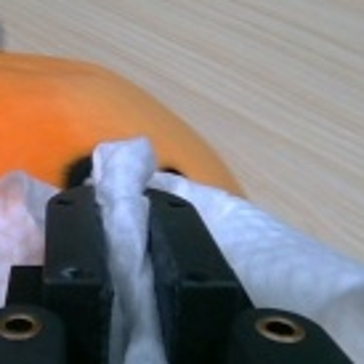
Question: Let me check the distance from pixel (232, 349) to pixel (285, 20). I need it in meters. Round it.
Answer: 0.29 meters.

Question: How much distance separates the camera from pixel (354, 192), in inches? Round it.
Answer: 10 inches.

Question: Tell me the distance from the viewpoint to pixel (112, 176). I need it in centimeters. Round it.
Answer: 11 centimeters.

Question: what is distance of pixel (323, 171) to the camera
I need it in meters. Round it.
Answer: 0.25 meters.

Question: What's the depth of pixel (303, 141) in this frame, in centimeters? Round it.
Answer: 27 centimeters.

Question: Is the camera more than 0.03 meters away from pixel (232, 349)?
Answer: Yes.

